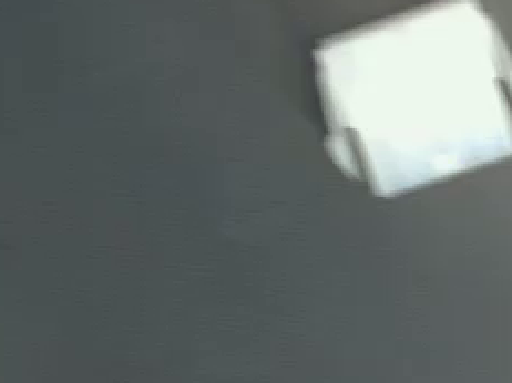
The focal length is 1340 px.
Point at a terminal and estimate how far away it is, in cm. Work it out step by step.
Location: (417, 98)
Endpoints: (394, 17), (449, 176)
Span in pixels = √((449 - 394)² + (176 - 17)²) = 168 px
Real span ≈ 2.5 cm
Distance = focal length · real span / span in pixels = 1340 · 2.5 / 168 = 19.9 cm
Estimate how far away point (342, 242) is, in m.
0.214
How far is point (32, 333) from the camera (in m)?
0.217
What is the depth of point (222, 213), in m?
0.213
